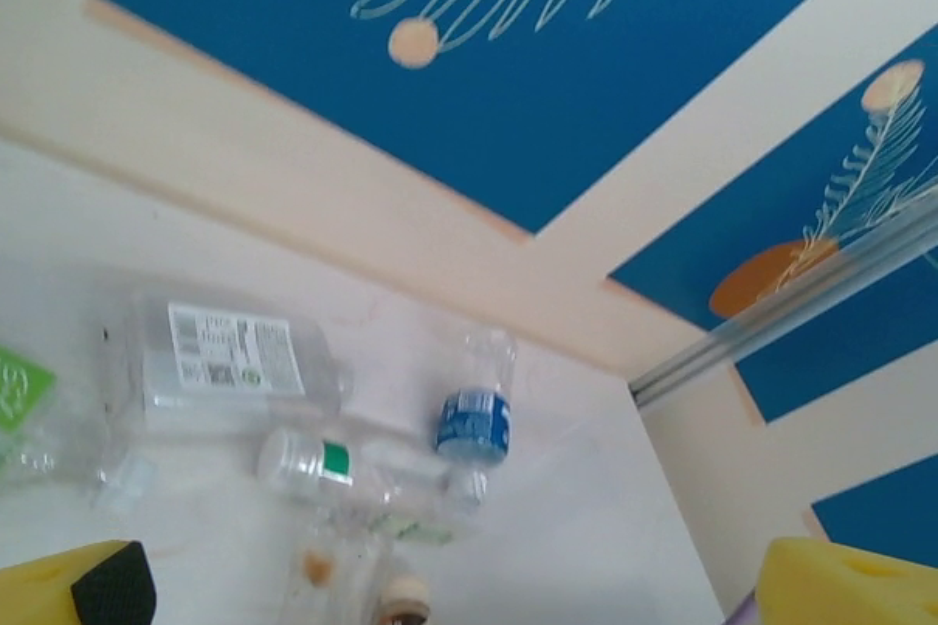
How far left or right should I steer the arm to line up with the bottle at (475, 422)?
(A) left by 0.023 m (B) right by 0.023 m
(B) right by 0.023 m
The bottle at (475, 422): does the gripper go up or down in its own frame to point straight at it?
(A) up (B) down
(B) down
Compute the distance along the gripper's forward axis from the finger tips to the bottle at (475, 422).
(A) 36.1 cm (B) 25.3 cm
(A) 36.1 cm
